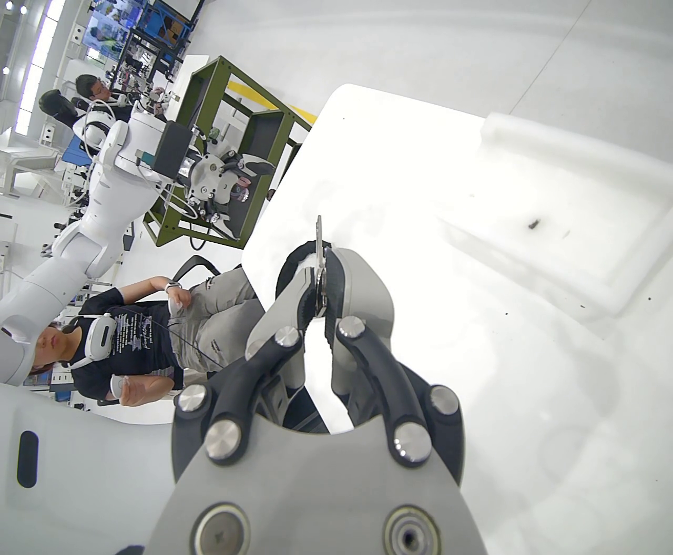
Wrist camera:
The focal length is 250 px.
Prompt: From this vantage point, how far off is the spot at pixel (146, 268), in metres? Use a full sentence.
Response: Judging by eye, the spot at pixel (146, 268) is 3.184 meters from the camera.

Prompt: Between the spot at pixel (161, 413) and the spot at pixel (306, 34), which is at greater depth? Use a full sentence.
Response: Of the spot at pixel (161, 413) and the spot at pixel (306, 34), the one with the larger depth is the spot at pixel (161, 413).

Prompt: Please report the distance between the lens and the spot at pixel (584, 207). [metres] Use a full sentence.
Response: The range from the camera to the spot at pixel (584, 207) is 0.282 meters.

